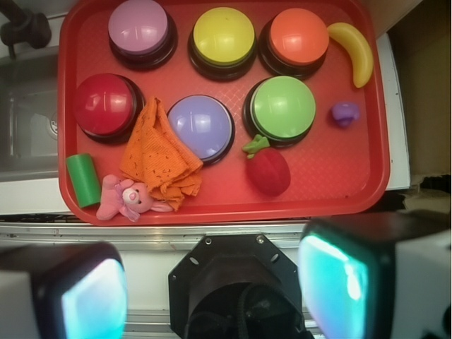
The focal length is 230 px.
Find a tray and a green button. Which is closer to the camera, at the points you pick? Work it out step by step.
Tray: at (367, 152), depth ≈ 29.3 cm
Green button: at (283, 108), depth ≈ 25.7 cm
Comparison: 25.7 < 29.3
Closer to the camera: green button
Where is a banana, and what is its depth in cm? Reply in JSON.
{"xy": [357, 49], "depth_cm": 27.3}
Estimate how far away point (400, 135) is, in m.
0.300
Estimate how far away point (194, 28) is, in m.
0.263
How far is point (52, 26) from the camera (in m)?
0.292
